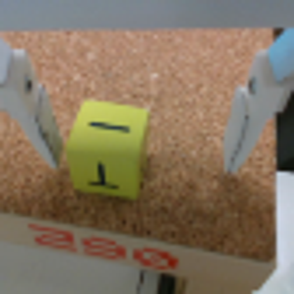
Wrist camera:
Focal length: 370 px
**Question:** The yellow cube less wide than 13 mm? Reply YES or NO.
**Answer:** NO

**Question:** Give the depth of the yellow cube relative to the camera. (in millimetres) Use a full sentence.
**Answer:** The depth of the yellow cube is 162 mm.

